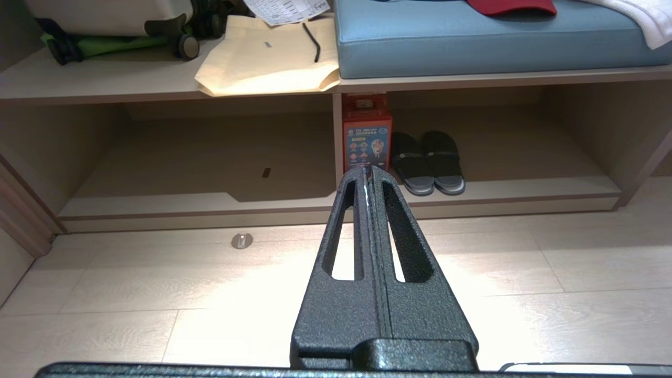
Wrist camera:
Q1. For a two-finger grasp, how wide is the slipper at x=409, y=164 (millimeters)? Tell me briefly.
A1. 95 mm wide.

Q2. what is distance of the red box at x=367, y=118 to the camera
Use millimeters. Tell me briefly.
A2. 894 mm.

